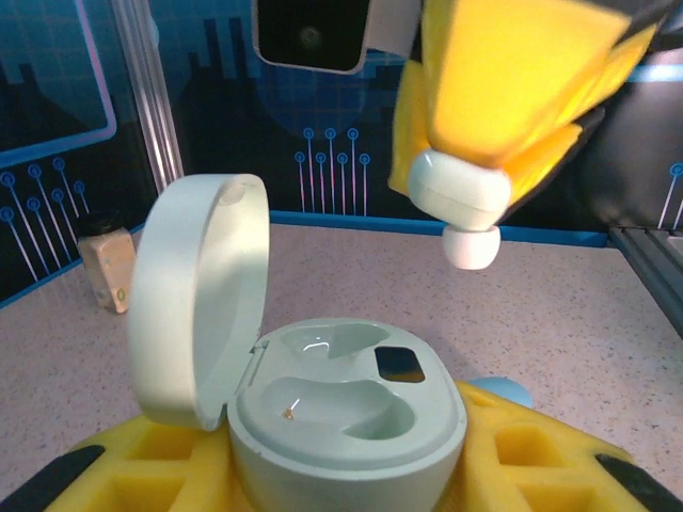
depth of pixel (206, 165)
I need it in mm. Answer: 745
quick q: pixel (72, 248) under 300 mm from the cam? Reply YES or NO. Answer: NO
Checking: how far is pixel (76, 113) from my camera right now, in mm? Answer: 587
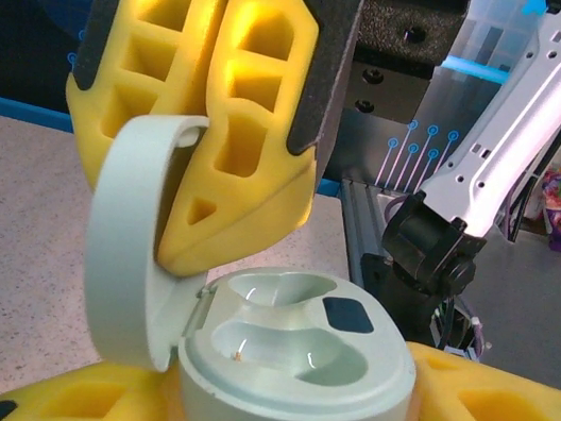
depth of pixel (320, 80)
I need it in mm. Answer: 78
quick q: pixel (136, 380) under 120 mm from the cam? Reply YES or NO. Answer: YES
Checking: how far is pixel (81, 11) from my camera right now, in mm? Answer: 618
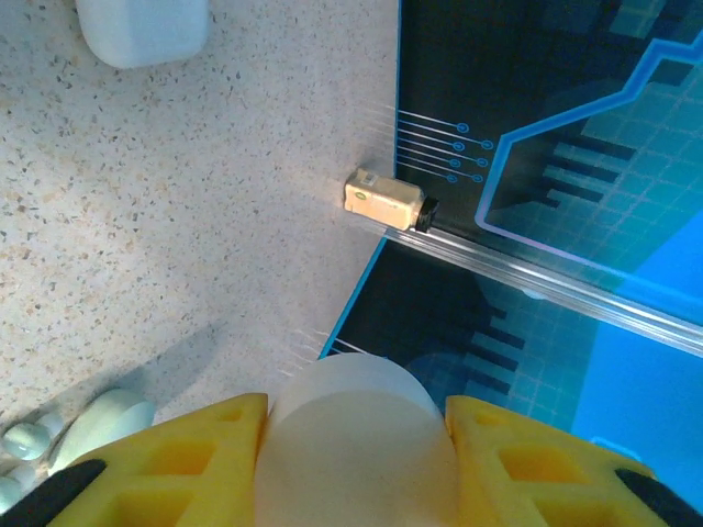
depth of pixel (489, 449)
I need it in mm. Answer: 67
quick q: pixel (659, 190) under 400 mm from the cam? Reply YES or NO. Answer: NO
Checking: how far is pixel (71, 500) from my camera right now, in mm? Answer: 54
